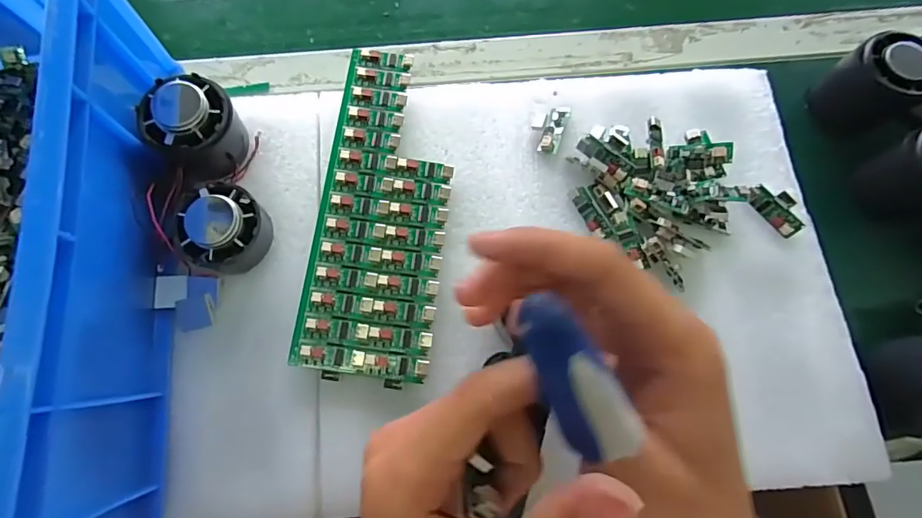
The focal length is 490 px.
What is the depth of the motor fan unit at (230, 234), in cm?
30.2
